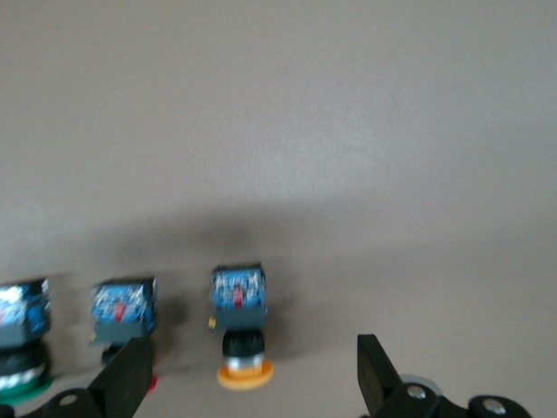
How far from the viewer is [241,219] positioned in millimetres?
256

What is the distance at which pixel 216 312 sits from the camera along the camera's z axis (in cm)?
23.4

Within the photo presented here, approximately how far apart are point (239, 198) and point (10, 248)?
17.1 centimetres

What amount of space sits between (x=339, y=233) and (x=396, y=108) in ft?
0.325

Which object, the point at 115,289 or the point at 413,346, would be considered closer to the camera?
the point at 115,289

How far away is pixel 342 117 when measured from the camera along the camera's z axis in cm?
25.4

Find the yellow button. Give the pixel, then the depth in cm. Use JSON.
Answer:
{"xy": [245, 377], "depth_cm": 23.3}

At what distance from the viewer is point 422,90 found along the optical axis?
254 millimetres

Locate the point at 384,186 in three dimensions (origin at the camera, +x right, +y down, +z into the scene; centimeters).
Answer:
(7.7, -1.7, 25.7)

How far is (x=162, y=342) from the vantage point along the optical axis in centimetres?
26.0

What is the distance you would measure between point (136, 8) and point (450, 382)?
35.9cm

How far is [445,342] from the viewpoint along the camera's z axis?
0.861ft

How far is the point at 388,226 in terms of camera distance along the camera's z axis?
25.8cm

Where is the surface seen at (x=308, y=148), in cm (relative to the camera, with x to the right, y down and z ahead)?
(2.2, -4.3, 25.5)

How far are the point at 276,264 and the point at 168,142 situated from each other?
117 millimetres

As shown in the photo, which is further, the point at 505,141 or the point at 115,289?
the point at 505,141

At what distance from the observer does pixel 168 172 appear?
25.4 cm
